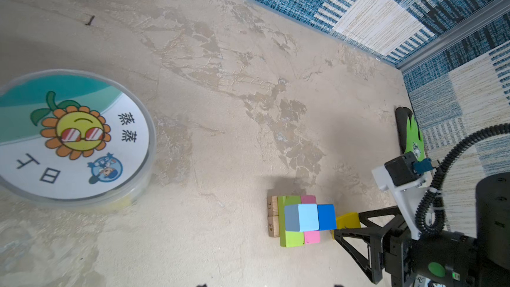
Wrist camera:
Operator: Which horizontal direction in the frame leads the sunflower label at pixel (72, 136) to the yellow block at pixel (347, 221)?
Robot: right
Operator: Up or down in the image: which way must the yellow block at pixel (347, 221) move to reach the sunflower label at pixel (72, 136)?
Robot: up
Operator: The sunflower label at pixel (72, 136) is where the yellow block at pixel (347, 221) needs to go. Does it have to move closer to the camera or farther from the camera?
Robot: closer
